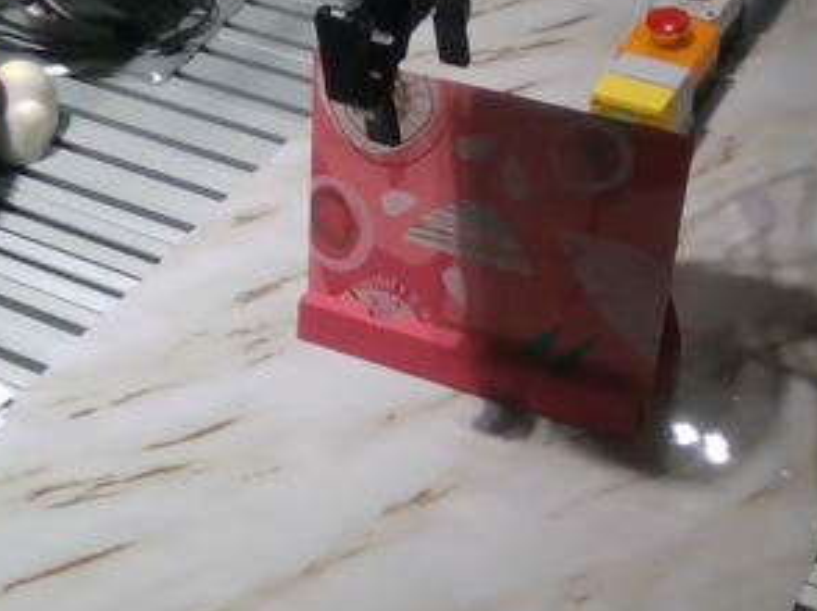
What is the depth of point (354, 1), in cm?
74.1
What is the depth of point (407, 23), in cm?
76.7
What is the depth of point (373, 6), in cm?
74.6
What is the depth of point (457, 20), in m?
0.84
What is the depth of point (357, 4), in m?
0.74
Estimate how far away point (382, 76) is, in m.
0.77
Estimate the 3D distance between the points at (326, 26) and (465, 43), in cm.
13.6
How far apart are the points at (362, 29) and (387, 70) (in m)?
0.04
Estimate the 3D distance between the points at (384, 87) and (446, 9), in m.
0.10
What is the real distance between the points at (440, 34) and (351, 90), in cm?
11.9
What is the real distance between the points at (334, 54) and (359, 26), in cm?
2.6
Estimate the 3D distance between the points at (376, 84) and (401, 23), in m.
0.04
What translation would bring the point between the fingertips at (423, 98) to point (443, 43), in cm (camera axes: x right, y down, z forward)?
1.1, -4.1, 1.7
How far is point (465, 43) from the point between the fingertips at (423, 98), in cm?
4.8
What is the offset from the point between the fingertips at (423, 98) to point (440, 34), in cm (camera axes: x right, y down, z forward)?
0.9, -4.6, 1.3
